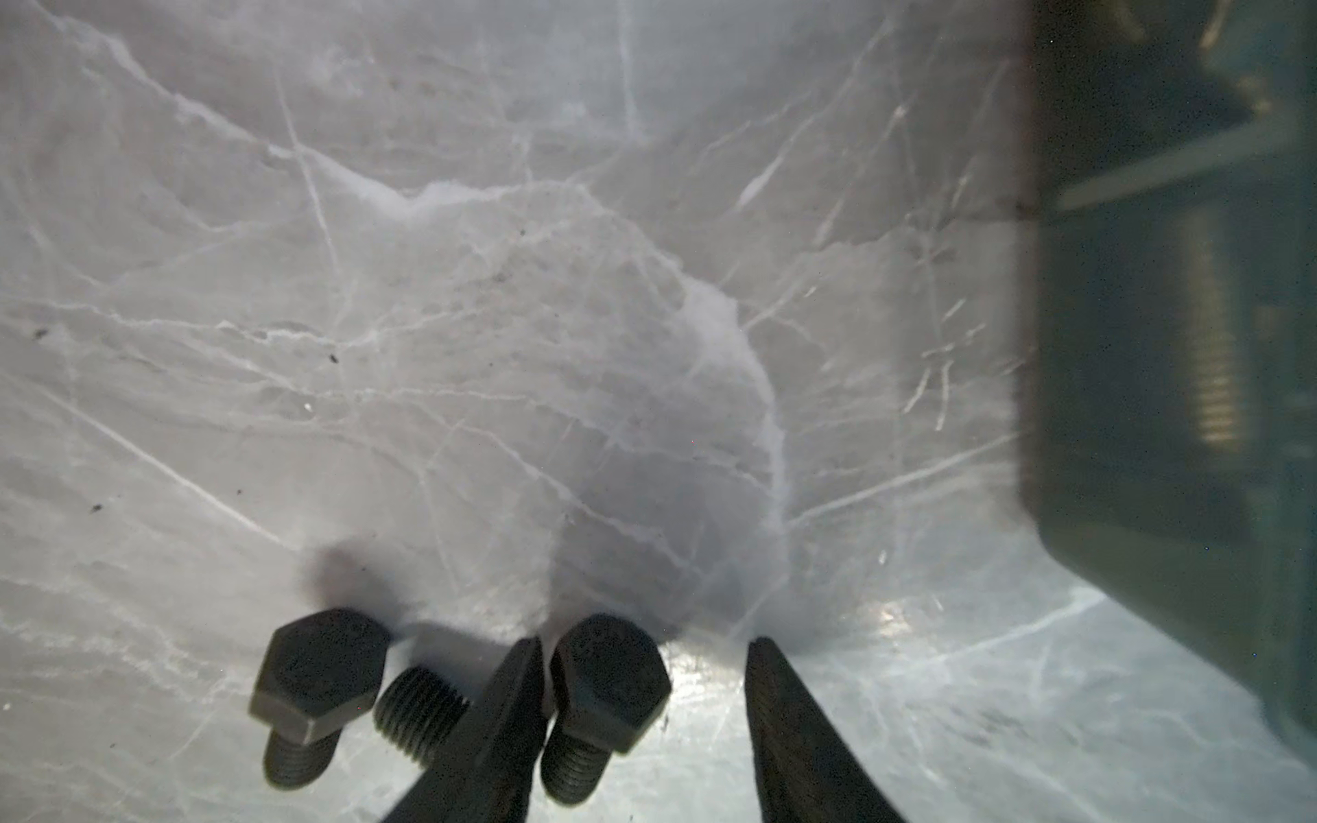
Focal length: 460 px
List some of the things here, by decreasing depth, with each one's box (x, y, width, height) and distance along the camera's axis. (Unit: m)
1. black hex bolt: [374, 666, 94, 101], 0.097 m
2. black hex bolt: [249, 608, 141, 181], 0.092 m
3. black hex bolt: [541, 614, 131, 192], 0.088 m

